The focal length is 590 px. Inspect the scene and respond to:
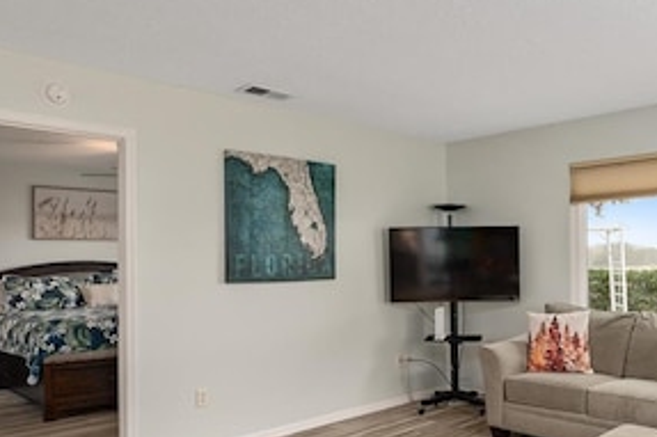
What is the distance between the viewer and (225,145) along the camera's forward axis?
14.3 ft

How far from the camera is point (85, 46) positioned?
3549 mm

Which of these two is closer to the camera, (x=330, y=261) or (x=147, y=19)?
(x=147, y=19)

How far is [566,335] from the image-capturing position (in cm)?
392

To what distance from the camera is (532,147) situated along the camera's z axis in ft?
16.1

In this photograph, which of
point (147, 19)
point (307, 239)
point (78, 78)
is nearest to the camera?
point (147, 19)

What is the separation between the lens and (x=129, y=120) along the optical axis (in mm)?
4008

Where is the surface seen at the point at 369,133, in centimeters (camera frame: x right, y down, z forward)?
(40, -68, 513)

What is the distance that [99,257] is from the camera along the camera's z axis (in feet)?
25.8

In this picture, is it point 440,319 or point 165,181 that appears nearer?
point 165,181

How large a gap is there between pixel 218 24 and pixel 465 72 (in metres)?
1.39

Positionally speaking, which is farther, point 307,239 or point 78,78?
point 307,239

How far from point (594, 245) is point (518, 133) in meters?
1.19

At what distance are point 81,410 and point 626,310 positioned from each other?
4640 millimetres

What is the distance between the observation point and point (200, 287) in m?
4.17

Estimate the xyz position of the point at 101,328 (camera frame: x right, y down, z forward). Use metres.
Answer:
(-1.94, 1.03, 5.77)

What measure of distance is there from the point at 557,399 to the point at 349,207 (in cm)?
228

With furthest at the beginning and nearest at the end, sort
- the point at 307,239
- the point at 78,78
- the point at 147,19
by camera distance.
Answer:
the point at 307,239
the point at 78,78
the point at 147,19

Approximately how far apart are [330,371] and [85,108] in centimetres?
243

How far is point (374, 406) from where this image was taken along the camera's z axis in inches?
194

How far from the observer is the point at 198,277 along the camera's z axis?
4166 mm

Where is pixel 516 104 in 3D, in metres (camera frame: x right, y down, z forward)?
(1.37, -0.81, 4.19)

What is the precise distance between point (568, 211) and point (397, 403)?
7.31 feet
